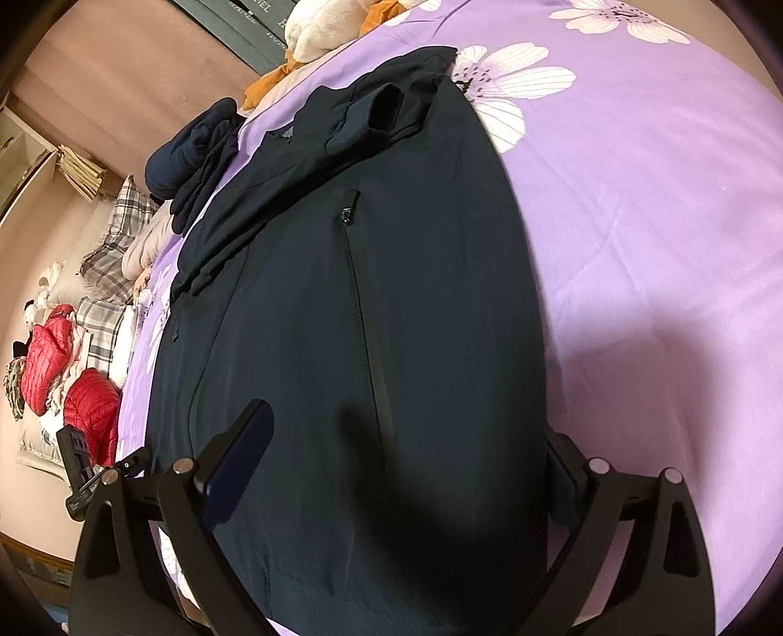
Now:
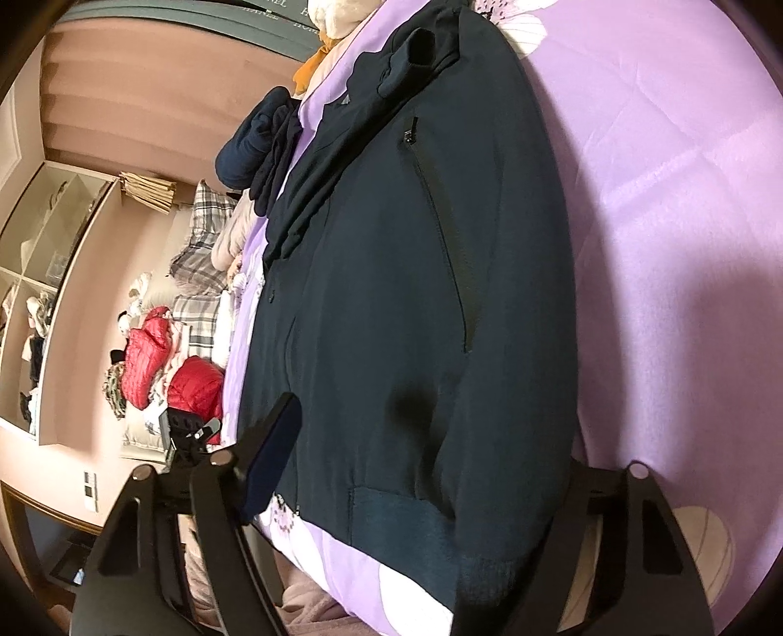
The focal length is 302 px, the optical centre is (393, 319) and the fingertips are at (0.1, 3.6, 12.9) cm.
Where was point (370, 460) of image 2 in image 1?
[284, 549]
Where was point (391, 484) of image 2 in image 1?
[308, 577]
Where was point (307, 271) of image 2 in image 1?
[218, 324]
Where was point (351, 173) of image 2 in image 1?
[278, 229]
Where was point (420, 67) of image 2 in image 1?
[377, 132]
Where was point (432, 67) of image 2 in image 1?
[390, 135]
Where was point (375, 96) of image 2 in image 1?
[321, 152]
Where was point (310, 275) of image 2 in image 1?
[221, 329]
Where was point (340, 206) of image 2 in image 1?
[261, 264]
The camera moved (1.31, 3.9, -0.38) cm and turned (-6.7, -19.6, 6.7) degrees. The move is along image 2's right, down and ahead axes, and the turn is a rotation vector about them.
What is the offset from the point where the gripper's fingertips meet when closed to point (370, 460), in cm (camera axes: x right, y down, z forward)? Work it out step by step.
Match in image 1: (284, 549)
Lens distortion: too large to triangulate
Depth ~ 14.4 cm
Right of the camera ~ -1.2 cm
Down from the camera ~ 7.3 cm
Offset = (right, down, depth) - fingertips = (-1.2, 7.3, 14.4) - (0.1, 3.6, 12.9) = (-1.3, 3.7, 1.5) cm
Between the fingers? no
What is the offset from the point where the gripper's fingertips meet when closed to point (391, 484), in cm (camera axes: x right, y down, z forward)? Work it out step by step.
Match in image 1: (308, 577)
Lens distortion: too large to triangulate
Depth ~ 12.8 cm
Right of the camera ~ -0.1 cm
Down from the camera ~ 7.9 cm
Offset = (right, down, depth) - fingertips = (-0.1, 7.9, 12.8) - (0.1, 3.6, 12.9) = (-0.2, 4.3, -0.1) cm
Between the fingers? no
